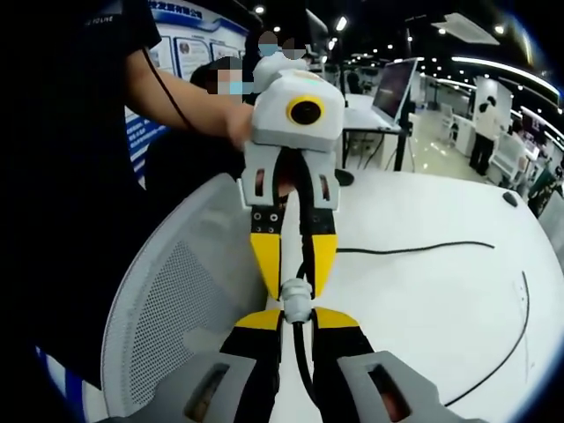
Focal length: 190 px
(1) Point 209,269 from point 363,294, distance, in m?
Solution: ~0.241 m
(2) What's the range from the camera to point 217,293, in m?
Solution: ~0.245 m
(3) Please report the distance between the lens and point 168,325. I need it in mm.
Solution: ~169 mm
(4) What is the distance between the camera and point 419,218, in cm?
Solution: ~37.1 cm
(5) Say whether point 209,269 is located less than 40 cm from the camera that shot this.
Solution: yes
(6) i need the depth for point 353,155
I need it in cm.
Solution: ~234.9 cm
